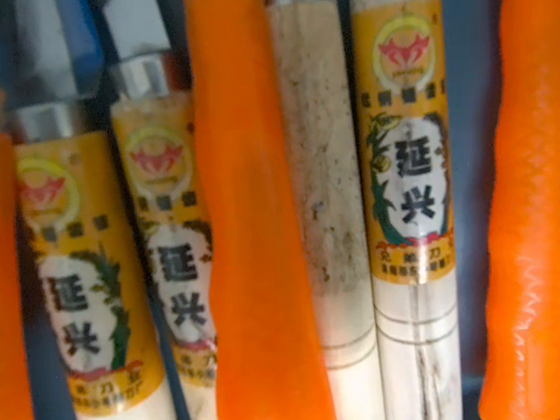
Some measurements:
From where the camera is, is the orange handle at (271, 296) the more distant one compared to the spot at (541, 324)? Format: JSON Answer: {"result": false}
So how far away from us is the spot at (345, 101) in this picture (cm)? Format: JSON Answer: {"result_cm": 10}
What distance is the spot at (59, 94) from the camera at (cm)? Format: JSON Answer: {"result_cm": 10}
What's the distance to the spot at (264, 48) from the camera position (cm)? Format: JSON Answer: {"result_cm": 9}
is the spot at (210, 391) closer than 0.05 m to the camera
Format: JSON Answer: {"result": false}
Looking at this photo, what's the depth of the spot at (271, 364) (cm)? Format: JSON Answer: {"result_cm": 9}
